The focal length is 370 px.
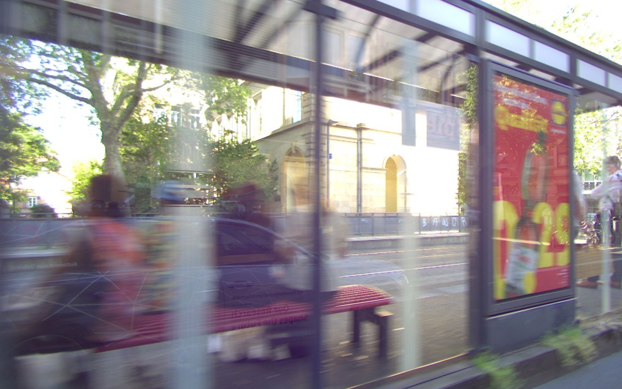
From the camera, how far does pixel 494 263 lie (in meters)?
2.80

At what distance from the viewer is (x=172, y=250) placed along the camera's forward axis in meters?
9.72

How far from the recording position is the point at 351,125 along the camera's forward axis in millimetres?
22688

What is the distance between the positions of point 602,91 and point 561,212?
1.62 m

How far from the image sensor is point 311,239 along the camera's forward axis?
2.27m

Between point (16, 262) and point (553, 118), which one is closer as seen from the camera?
point (553, 118)

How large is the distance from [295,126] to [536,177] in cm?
1989

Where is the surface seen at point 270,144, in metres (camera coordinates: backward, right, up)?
(-25.23, -2.77, 3.27)

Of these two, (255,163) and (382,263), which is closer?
(382,263)

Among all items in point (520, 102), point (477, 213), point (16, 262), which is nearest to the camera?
point (477, 213)

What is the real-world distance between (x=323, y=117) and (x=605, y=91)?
3647mm

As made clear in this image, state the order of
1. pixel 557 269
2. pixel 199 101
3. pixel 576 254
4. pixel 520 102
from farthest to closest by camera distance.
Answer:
pixel 576 254 > pixel 557 269 > pixel 520 102 > pixel 199 101

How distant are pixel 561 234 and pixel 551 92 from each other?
122 cm

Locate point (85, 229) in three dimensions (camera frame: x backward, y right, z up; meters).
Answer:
(-1.72, -1.04, -0.15)

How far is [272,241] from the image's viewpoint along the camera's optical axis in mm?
2361

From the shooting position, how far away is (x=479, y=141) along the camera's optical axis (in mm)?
2734

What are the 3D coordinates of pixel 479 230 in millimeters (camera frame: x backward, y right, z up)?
(-2754, 1276, -264)

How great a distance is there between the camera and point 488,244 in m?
2.74

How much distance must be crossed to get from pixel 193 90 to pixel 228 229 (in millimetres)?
823

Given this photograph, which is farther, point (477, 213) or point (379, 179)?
point (379, 179)

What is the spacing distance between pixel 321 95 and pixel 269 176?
22282mm

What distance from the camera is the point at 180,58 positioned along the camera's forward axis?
5.48 feet

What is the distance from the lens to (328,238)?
2.38 m
